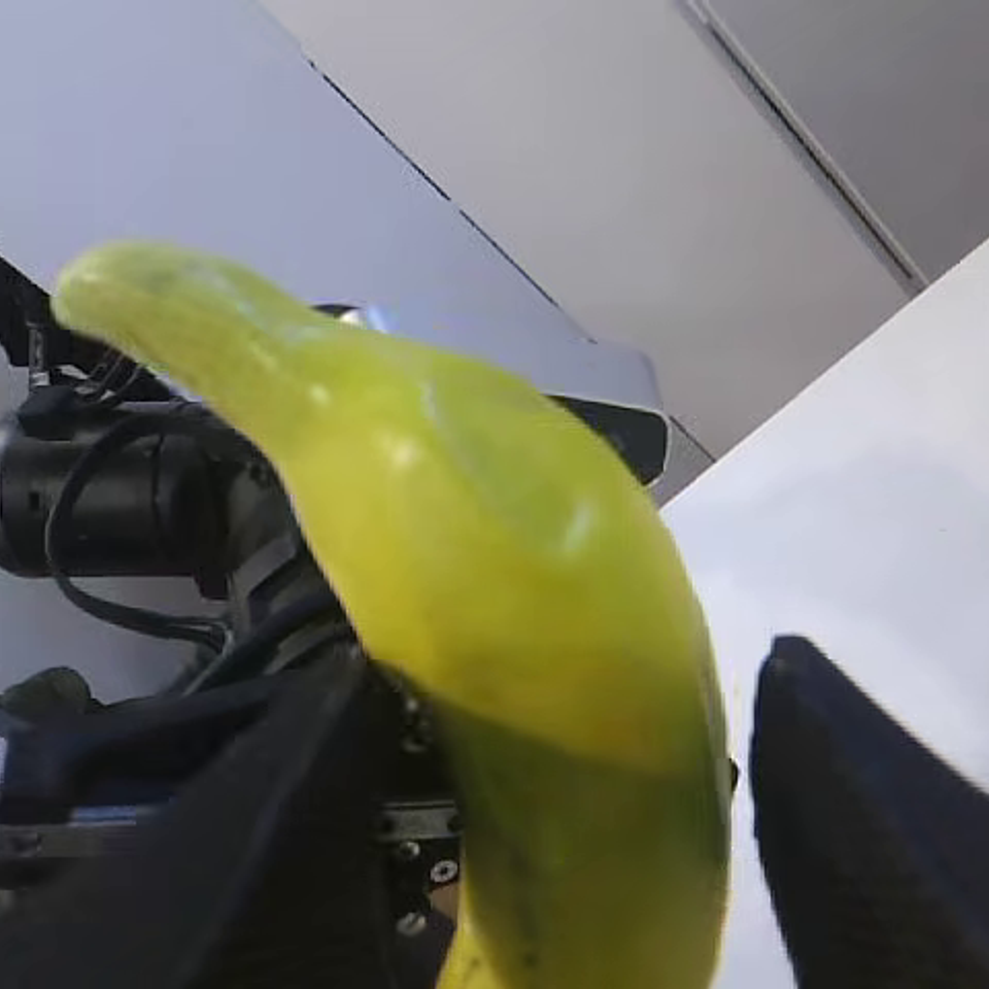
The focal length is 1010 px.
Vertical offset of the banana at pixel (505, 617) w.r.t. gripper axis, gripper frame. Answer in a sentence. -> That's 15 millimeters up, gripper frame.
From the jaws, how far left or right is the banana at pixel (505, 617)? Tell me briefly. -> 6 millimeters to the left, more or less.
